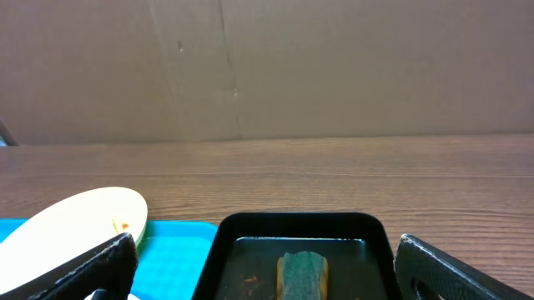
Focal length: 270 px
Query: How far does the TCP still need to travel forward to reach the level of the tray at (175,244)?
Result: 19.9 centimetres
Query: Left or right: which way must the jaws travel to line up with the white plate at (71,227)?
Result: left
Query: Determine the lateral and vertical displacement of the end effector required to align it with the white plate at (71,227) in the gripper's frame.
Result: left: 28.1 centimetres, down: 19.4 centimetres
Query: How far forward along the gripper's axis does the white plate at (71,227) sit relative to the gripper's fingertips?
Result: 23.1 centimetres
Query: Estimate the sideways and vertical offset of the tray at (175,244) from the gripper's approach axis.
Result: left: 11.9 centimetres, down: 19.1 centimetres
